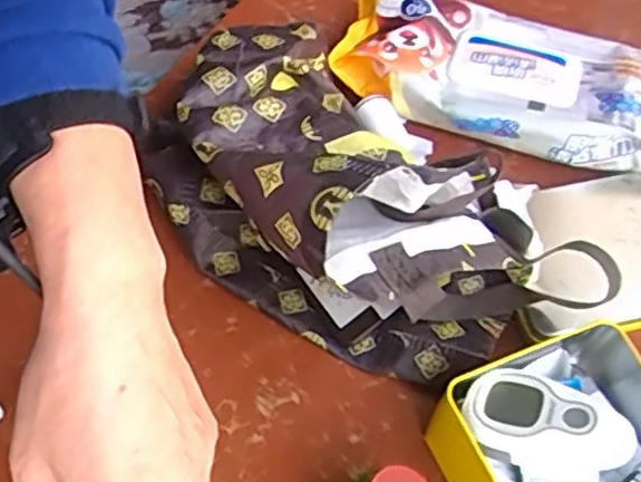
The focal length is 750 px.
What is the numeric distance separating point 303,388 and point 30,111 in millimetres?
267

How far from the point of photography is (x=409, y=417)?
0.49 meters

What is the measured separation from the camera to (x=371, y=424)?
1.612 ft

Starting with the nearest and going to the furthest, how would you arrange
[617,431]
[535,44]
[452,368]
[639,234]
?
[617,431], [452,368], [639,234], [535,44]

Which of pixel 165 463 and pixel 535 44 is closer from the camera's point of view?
pixel 165 463

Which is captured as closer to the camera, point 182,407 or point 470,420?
point 182,407

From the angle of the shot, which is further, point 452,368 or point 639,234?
point 639,234

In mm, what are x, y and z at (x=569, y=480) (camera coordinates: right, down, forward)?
(137, 132, 419)

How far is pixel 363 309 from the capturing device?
50.5 cm

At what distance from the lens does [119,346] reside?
303mm

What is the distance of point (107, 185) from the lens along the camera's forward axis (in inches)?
12.57

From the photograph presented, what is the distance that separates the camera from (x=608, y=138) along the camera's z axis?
57.7cm

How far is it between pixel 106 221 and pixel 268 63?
23.7 centimetres

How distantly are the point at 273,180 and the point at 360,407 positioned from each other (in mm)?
180

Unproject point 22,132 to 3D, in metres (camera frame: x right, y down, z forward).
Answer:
(-0.124, -0.045, 0.312)

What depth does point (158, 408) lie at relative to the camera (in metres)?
0.31

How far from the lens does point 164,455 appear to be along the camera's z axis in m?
0.30

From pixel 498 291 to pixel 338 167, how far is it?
19.3cm

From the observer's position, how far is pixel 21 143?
1.026 ft

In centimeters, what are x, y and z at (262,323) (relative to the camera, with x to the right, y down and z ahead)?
(-4.0, 5.7, 52.5)

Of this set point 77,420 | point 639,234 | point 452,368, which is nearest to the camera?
point 77,420

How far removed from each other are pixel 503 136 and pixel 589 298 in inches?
6.40

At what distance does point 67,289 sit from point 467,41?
1.406ft
